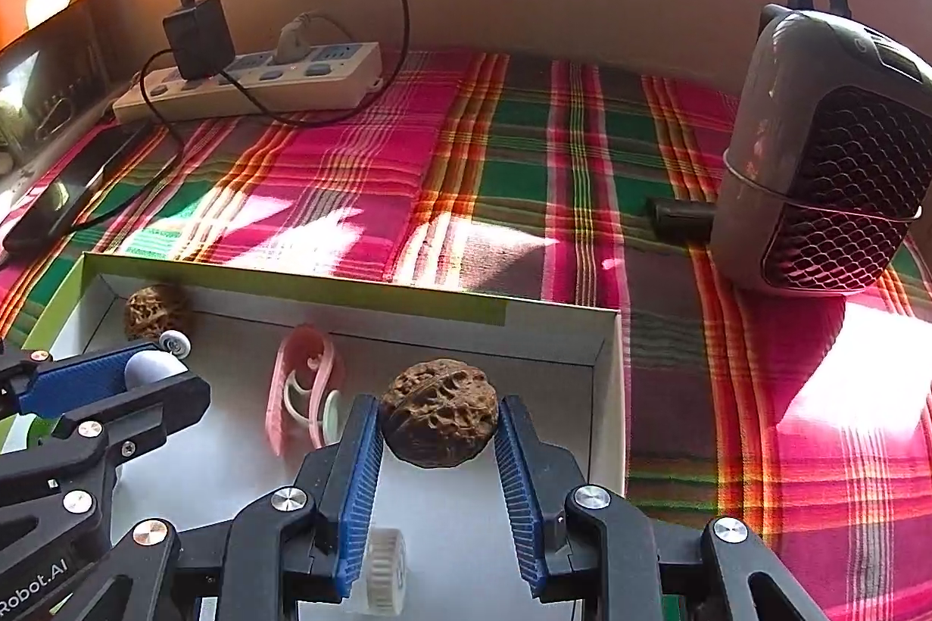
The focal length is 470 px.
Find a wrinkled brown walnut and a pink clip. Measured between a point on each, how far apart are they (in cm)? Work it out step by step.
Wrinkled brown walnut: at (438, 408), depth ≈ 10.7 cm
Pink clip: at (308, 367), depth ≈ 16.1 cm
Offset across the image ≈ 4.6 cm
Depth offset = 16.1 - 10.7 = 5.4 cm
Total distance = √(offset across the image² + depth offset²) = √(4.6² + 5.4²) = 7.1 cm
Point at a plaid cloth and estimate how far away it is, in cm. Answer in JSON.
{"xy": [821, 422], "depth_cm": 14.2}
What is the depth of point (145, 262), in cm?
17.7
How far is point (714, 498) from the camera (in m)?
0.133
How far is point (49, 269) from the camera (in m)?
0.235
